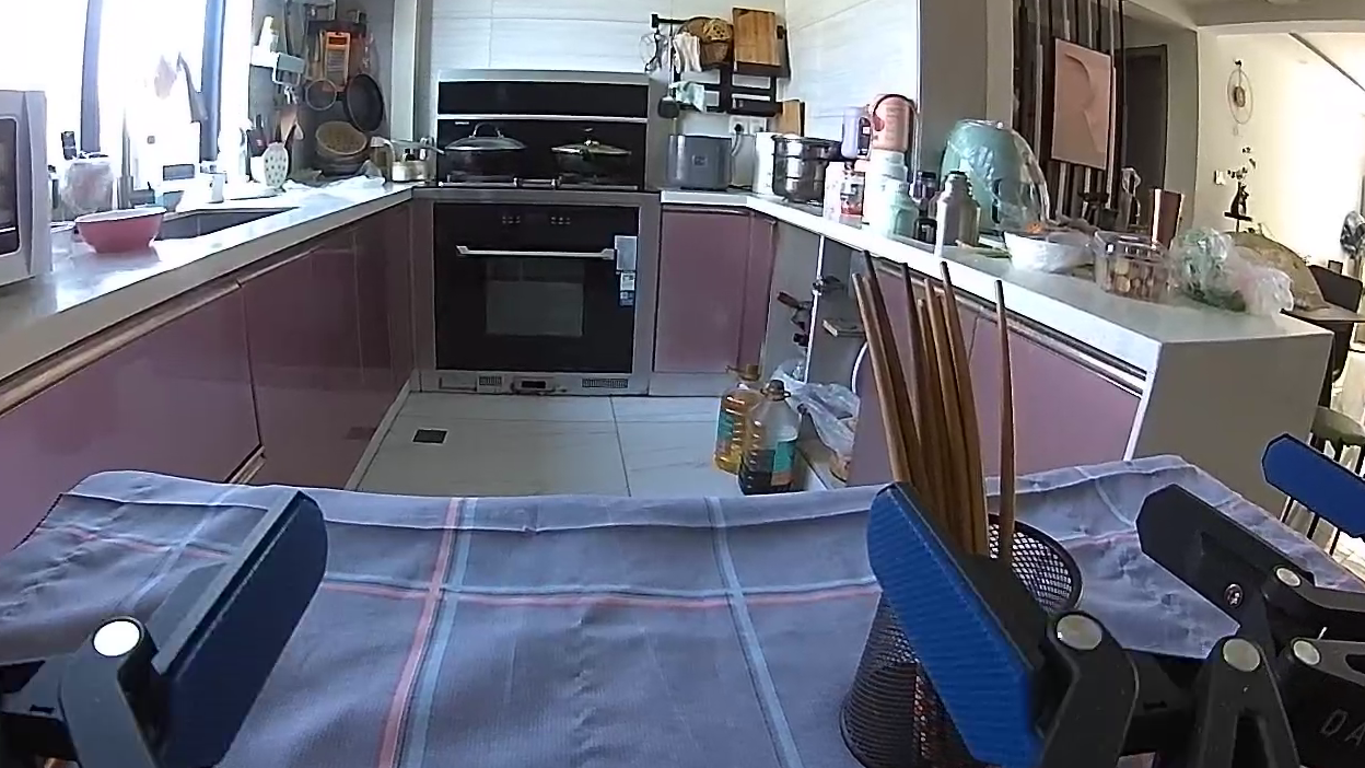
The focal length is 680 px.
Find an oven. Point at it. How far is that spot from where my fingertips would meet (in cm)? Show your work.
Where the fingertips would meet: pixel (595, 479), depth ≈ 13.1 cm
Oven: pixel (537, 299), depth ≈ 250.4 cm
Ahead = object depth - fingertip depth = 250.4 - 13.1 = 237.3 cm
Right of the fingertips ≈ -22.0 cm
Down from the fingertips ≈ -5.0 cm
Straight-line distance = √(ahead² + right² + down²) = √(237.3² + (-22.0)² + (-5.0)²) = 238.4 cm
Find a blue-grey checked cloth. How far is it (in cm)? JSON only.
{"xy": [537, 763], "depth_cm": 23.4}
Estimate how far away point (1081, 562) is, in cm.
33.9
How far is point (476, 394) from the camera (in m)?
2.54
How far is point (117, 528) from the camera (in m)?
0.34
